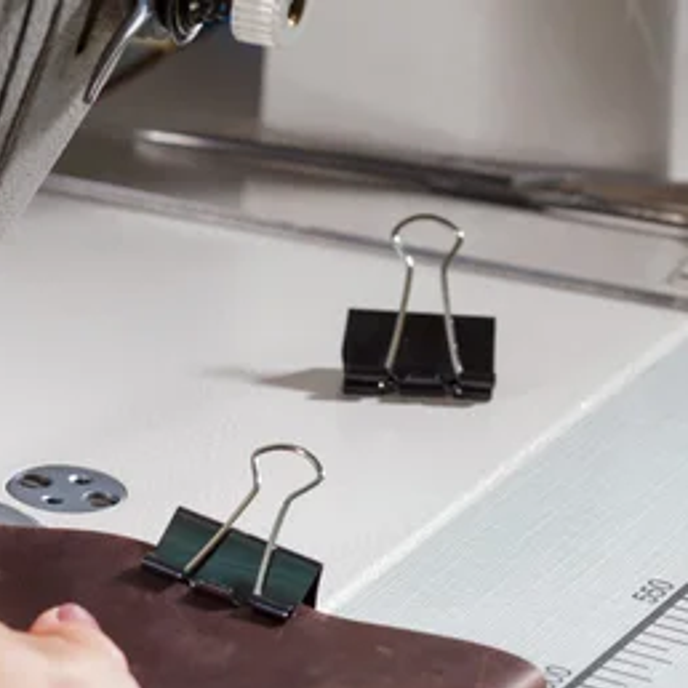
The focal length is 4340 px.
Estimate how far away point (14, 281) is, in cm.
96.5
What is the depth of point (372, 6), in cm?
101.9
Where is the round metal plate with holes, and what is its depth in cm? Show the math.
Pixel: (68, 489)
Edges: (6, 486), (126, 494)
Span in the image = √((126 - 6)² + (494 - 486)²) = 120 px
Physical span ≈ 2.4 cm
Depth = focal length × physical span / span in the image = 4340 × 2.4 / 120 = 86.8 cm
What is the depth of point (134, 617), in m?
0.781
